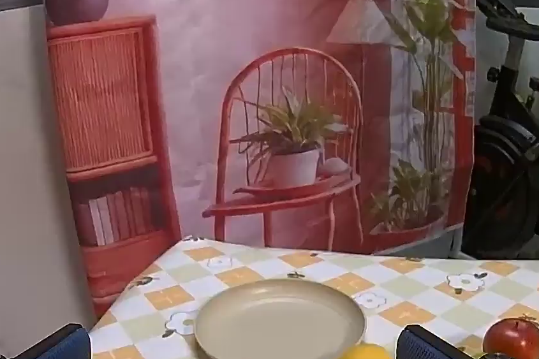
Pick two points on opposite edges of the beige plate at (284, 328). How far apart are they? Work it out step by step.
Physical size: about 19.3 cm
Edges: (195, 329), (364, 329)
Size in the image = 364 - 195 = 169 px
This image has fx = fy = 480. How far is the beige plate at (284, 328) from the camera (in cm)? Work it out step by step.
Distance = focal length * physical size / size in the image = 480 * 19.3 / 169 = 54.8 cm
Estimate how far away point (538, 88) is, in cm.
128.4
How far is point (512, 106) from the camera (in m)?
1.38
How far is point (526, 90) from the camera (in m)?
1.34
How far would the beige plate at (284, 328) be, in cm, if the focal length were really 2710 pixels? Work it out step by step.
Distance = focal length * physical size / size in the image = 2710 * 19.3 / 169 = 309.5 cm
